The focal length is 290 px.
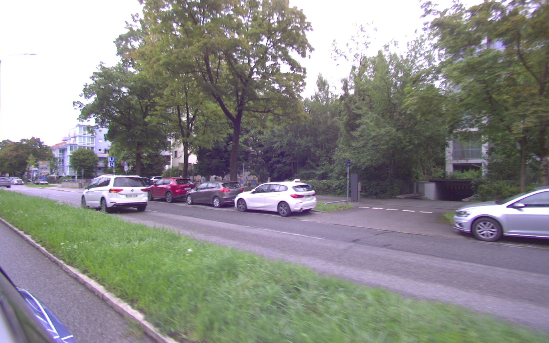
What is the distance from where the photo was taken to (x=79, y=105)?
25.1 metres

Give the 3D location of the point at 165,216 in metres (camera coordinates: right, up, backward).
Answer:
(-4.27, -1.81, -11.69)

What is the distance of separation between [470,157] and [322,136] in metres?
15.1

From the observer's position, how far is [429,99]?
10.7m

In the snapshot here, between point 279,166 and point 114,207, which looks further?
point 279,166

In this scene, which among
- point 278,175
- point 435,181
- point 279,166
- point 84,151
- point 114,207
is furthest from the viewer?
point 84,151

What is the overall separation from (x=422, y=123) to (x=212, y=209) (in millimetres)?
12920

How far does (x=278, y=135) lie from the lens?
34.6m

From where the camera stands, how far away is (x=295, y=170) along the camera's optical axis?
3746cm

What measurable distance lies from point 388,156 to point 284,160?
72.9 feet

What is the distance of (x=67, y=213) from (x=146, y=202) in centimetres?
276

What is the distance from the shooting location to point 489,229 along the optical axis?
7596mm

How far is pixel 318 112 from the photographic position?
2981 centimetres

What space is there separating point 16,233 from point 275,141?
28519mm

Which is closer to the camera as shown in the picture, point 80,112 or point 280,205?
point 280,205

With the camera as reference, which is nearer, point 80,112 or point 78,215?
point 78,215

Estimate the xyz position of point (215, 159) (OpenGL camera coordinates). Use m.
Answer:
(-8.25, 1.57, -43.14)

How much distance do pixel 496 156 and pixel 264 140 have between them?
23607 mm

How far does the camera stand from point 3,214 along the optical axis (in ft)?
31.7

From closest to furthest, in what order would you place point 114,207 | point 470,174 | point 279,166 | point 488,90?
point 488,90 → point 114,207 → point 470,174 → point 279,166

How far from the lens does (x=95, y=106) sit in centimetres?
2438

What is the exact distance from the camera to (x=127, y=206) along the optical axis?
11058 millimetres

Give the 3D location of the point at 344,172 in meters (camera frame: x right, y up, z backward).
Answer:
(5.71, -0.17, -21.97)
